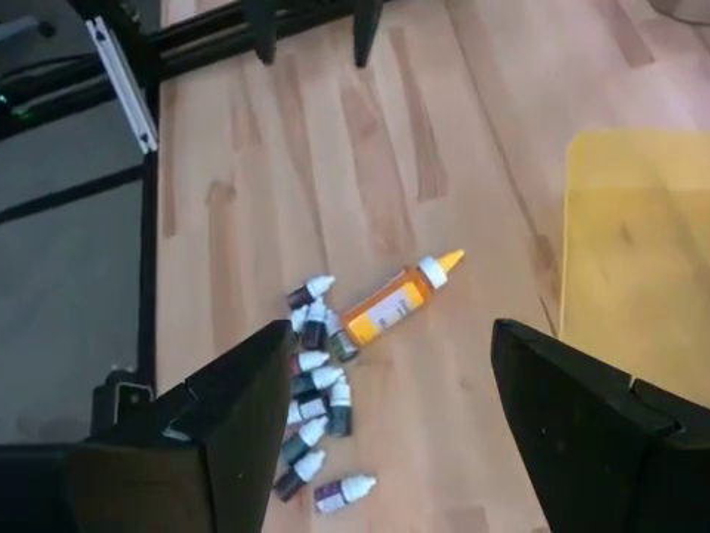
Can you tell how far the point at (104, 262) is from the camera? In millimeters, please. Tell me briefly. Approximately 1621 mm.
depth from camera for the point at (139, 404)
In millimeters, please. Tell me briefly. 426 mm or so.
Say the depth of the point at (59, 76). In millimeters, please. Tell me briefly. Looks like 652 mm.
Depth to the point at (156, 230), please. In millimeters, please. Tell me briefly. About 532 mm.
